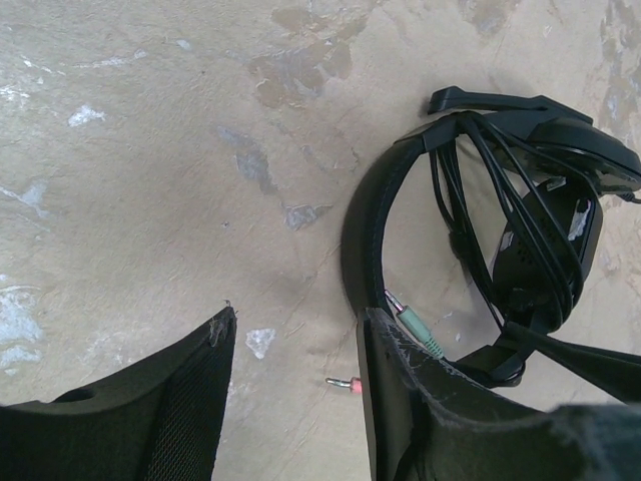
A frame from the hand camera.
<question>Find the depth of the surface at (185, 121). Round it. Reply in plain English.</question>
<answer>Estimated at 19 centimetres.</answer>
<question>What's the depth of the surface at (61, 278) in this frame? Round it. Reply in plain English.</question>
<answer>That's 18 centimetres.</answer>
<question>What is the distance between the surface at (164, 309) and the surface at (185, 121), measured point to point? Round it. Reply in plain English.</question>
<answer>Best guess: 9 centimetres.</answer>
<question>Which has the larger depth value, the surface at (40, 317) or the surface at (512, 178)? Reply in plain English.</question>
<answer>The surface at (512, 178), by depth.</answer>
